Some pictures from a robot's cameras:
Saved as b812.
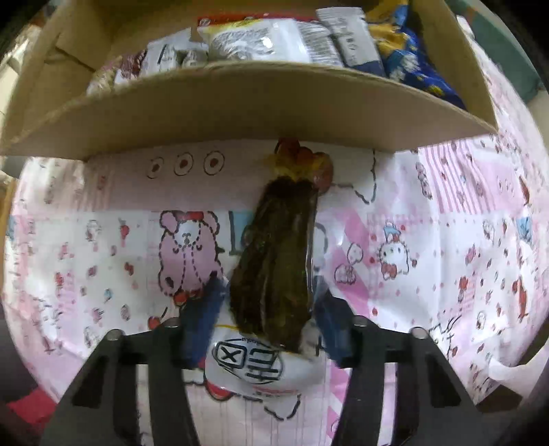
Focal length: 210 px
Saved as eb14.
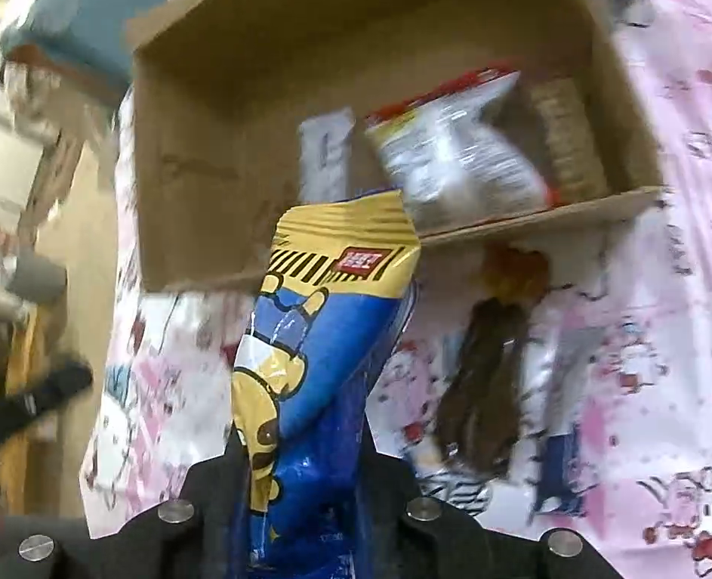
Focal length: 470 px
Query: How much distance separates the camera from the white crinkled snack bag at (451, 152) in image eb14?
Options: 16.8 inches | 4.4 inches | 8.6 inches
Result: 8.6 inches
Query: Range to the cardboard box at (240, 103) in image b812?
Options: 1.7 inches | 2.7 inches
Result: 2.7 inches
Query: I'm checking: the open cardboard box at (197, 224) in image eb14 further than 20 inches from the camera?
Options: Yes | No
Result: No
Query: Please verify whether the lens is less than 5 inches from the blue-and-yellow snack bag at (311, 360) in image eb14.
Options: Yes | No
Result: Yes
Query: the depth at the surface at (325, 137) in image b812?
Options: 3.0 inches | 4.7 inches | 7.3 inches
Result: 4.7 inches
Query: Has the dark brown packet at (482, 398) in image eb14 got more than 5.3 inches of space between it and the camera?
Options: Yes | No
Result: Yes
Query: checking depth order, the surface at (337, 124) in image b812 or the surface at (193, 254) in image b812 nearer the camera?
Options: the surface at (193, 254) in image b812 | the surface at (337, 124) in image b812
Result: the surface at (337, 124) in image b812
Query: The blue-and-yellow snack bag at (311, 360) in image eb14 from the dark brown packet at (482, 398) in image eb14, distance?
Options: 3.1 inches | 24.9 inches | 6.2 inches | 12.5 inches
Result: 6.2 inches
